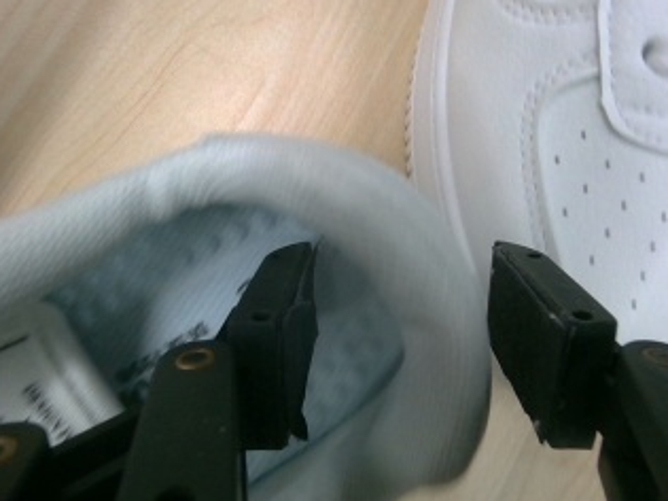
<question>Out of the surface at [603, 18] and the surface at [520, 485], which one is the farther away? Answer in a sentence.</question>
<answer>The more distant is the surface at [520, 485].</answer>
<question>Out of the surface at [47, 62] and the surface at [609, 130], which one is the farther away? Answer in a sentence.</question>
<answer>The more distant is the surface at [47, 62].</answer>
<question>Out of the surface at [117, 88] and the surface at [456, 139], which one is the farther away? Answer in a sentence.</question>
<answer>The more distant is the surface at [117, 88].</answer>
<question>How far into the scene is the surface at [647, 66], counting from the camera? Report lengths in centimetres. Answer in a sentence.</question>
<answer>It's about 9.4 cm away.</answer>
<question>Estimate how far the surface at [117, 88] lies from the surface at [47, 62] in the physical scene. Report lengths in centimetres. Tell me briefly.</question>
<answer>Approximately 2.2 cm.</answer>
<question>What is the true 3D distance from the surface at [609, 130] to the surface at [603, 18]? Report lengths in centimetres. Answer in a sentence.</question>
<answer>It comes to 2.4 cm.</answer>
